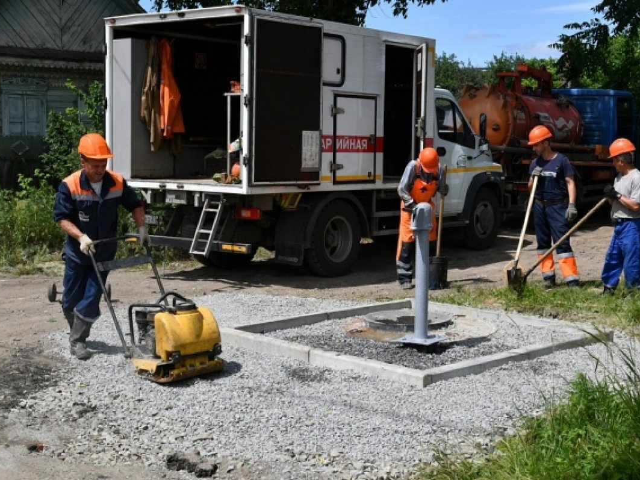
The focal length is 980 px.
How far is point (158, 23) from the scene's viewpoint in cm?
1263

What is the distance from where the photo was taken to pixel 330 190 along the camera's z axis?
12.7 m

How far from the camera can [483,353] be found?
7.98 meters

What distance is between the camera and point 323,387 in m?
6.86

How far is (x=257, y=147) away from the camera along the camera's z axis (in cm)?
1172

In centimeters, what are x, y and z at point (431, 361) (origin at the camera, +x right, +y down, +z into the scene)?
(87, 95, 765)

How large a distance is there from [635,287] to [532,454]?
19.3 ft

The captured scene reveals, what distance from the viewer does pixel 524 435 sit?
18.2 ft

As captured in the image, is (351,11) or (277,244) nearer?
(277,244)

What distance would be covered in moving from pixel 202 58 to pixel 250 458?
9.43 m

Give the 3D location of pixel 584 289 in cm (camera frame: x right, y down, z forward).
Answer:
(297, 56, 1099)

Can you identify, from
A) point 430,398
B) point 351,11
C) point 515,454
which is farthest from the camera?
point 351,11

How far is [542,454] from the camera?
495 cm

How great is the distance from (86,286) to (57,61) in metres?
16.5

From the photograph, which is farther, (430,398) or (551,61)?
(551,61)

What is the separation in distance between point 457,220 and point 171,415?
945 cm

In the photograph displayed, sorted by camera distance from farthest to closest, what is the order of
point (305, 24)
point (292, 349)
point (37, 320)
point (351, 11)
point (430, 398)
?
point (351, 11) → point (305, 24) → point (37, 320) → point (292, 349) → point (430, 398)

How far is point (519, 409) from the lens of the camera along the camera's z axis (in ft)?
20.3

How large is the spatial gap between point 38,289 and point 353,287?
3.89 meters

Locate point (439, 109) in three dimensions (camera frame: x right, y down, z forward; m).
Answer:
(1.82, -1.97, 14.85)

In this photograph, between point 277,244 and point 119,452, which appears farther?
point 277,244

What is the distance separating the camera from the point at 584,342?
8.26 m

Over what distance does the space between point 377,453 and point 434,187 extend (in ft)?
22.7
